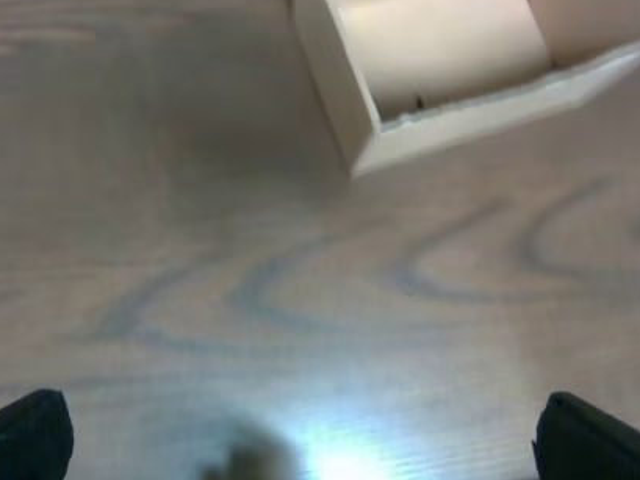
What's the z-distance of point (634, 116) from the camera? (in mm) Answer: 405 millimeters.
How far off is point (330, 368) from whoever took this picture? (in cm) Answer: 35.6 centimeters.
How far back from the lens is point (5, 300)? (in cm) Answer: 34.2 centimeters.
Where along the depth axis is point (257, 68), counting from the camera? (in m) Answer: 0.382 meters.
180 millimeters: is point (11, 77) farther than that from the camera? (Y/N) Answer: Y.
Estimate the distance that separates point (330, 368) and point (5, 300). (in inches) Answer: 9.1 inches.
